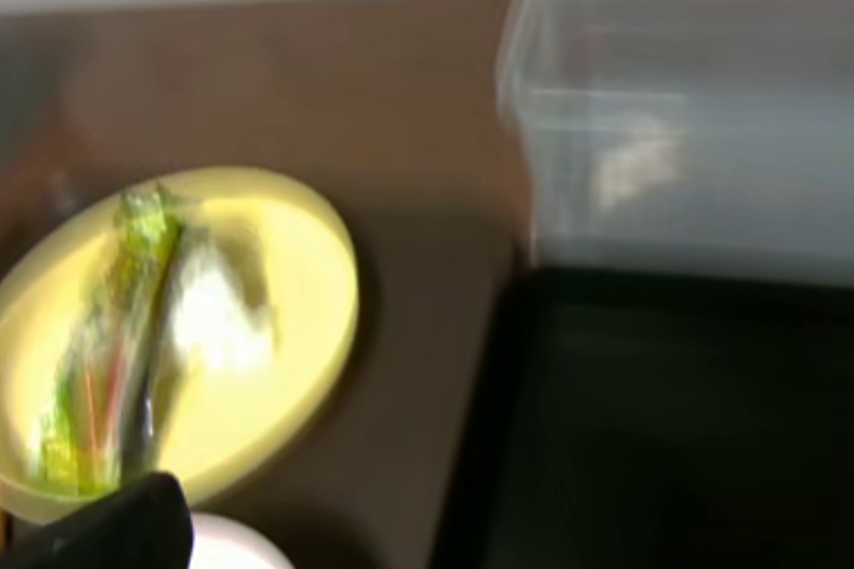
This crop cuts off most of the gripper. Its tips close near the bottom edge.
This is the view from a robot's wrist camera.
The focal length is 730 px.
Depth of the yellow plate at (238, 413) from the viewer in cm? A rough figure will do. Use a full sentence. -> The depth at the yellow plate at (238, 413) is 33 cm.
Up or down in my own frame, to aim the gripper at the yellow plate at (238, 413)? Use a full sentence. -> To aim directly at the yellow plate at (238, 413), the end effector must shift, in its own frame, down.
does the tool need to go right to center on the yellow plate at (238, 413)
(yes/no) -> No.
